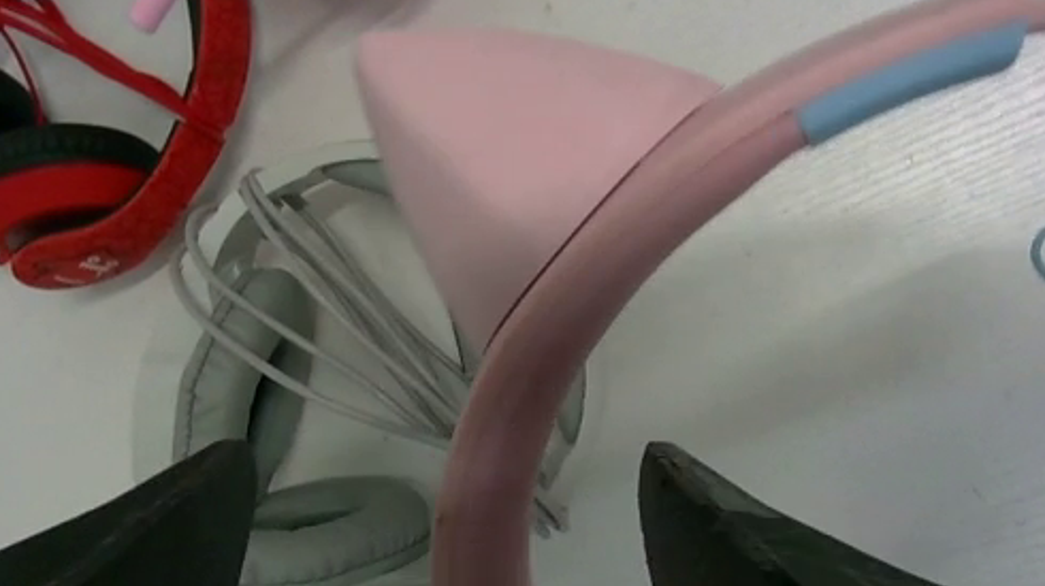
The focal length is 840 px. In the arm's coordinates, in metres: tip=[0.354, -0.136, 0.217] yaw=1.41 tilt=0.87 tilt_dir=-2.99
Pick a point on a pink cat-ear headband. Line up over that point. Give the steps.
Pink cat-ear headband: pixel (647, 143)
Where the gripper would land: (641, 371)
Error right in the picture ≈ 0.041 m
Error up in the picture ≈ 0.046 m
Picture right, in the arm's axes = (cos(yaw), sin(yaw)) = (cos(1.41), sin(1.41)) = (0.160, 0.987)
Picture up, in the arm's axes = (-sin(yaw), cos(yaw)) = (-0.987, 0.160)
Move = error right · picture right + error up · picture up = 0.041 · (0.160, 0.987) + 0.046 · (-0.987, 0.160) = (-0.039, 0.048) m
New position = tip + move = (0.354, -0.136) + (-0.039, 0.048) = (0.315, -0.088) m
Distance to move = √((-0.039)² + 0.048²) = 0.062 m
Lined up before moving (within 0.02 m)? 0.062 ≥ 0.02, so no
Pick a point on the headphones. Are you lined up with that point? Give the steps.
Headphones: pixel (73, 205)
Where the gripper would land: (641, 371)
Error right in the picture ≈ -0.230 m
Error up in the picture ≈ 0.073 m
Picture right, in the arm's axes = (cos(yaw), sin(yaw)) = (cos(1.41), sin(1.41)) = (0.160, 0.987)
Picture up, in the arm's axes = (-sin(yaw), cos(yaw)) = (-0.987, 0.160)
Move = error right · picture right + error up · picture up = -0.230 · (0.160, 0.987) + 0.073 · (-0.987, 0.160) = (-0.109, -0.215) m
New position = tip + move = (0.354, -0.136) + (-0.109, -0.215) = (0.245, -0.351) m
Distance to move = √((-0.109)² + (-0.215)²) = 0.241 m
Lined up (within 0.02 m)? 0.241 ≥ 0.02, so no
